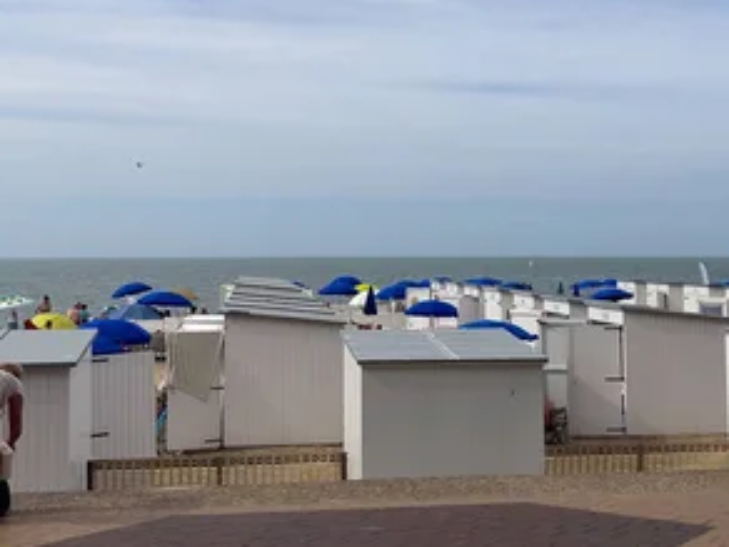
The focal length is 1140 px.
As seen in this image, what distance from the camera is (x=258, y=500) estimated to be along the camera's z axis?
8.36 metres

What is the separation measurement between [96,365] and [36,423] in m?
3.47

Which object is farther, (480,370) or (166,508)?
(480,370)

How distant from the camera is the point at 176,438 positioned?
15746 millimetres

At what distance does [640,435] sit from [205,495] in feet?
32.7

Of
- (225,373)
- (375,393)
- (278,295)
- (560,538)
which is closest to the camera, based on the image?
(560,538)

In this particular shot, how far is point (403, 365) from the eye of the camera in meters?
10.9

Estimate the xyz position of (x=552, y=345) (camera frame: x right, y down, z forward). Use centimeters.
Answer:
(290, 112, 1745)

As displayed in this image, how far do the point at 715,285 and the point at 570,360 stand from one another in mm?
17385

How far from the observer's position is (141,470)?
10.5 m

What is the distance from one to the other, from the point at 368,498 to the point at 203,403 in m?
7.68

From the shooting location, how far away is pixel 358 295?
113ft

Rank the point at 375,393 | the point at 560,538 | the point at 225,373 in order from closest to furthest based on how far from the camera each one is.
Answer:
the point at 560,538 → the point at 375,393 → the point at 225,373

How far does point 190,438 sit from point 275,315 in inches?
79.7

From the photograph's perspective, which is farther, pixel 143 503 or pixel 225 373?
pixel 225 373

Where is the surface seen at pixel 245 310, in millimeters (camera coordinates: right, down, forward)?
(-1672, 531, 16223)

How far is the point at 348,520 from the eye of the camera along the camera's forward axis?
7687 mm

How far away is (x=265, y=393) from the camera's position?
52.0ft

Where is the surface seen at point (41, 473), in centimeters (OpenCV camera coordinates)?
(-273, 169, 979)

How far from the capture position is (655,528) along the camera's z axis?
292 inches

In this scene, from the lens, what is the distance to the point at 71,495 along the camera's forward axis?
28.4 feet

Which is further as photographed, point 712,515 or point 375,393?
point 375,393

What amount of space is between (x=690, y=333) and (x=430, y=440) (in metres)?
7.83
